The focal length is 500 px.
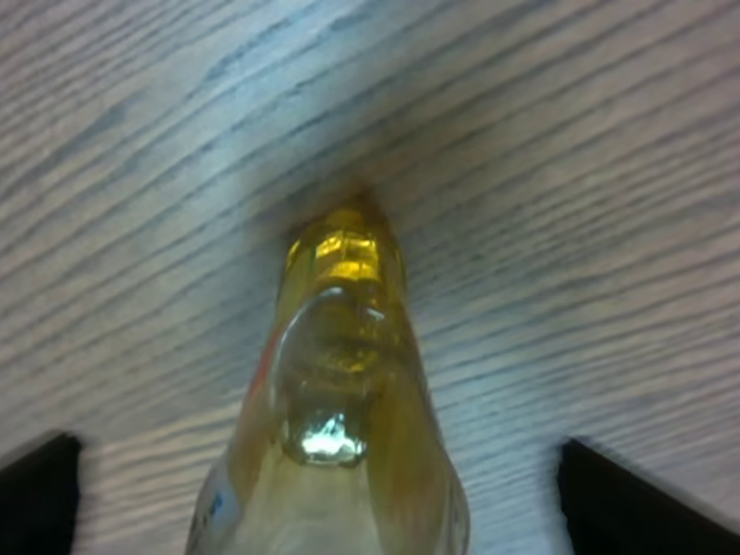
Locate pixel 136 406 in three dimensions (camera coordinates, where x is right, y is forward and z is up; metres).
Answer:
(-0.102, 0.210, -0.056)

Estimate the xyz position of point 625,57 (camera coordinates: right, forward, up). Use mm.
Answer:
(82, 167, 71)

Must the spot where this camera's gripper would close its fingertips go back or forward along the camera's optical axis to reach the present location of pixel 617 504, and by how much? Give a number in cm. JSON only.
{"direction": "back", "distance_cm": 2.1}

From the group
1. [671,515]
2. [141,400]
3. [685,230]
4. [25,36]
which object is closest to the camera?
[671,515]

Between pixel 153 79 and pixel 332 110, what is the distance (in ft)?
0.202

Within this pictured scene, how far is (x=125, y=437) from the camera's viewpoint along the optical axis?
0.216m

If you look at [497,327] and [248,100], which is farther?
[497,327]

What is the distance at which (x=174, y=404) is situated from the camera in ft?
0.689

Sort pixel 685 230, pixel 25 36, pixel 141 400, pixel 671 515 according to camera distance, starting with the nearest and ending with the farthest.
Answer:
pixel 671 515
pixel 25 36
pixel 685 230
pixel 141 400

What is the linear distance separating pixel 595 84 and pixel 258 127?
0.113 metres

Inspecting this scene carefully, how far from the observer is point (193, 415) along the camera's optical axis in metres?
0.212

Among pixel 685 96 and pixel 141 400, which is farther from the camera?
pixel 141 400

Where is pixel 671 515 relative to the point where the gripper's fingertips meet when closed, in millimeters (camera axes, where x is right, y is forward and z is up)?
(47, -26, 3)

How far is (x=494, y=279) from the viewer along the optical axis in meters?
0.193

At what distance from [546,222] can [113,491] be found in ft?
0.737

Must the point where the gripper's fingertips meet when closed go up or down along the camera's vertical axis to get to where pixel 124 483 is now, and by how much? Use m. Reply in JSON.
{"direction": "down", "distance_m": 0.062}

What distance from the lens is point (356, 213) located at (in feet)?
0.596

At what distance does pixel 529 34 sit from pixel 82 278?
0.183 meters

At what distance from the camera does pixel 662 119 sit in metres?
0.175

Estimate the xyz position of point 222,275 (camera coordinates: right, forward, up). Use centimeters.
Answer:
(-5.7, 18.9, 0.1)

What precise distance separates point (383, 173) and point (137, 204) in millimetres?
91

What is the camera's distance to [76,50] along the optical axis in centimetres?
15.9

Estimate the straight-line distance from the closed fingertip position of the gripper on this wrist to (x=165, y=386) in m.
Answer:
0.138

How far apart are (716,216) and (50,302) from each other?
254 millimetres

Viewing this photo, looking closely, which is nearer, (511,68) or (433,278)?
(511,68)

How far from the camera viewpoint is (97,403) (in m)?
0.209

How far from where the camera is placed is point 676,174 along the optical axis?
181 millimetres
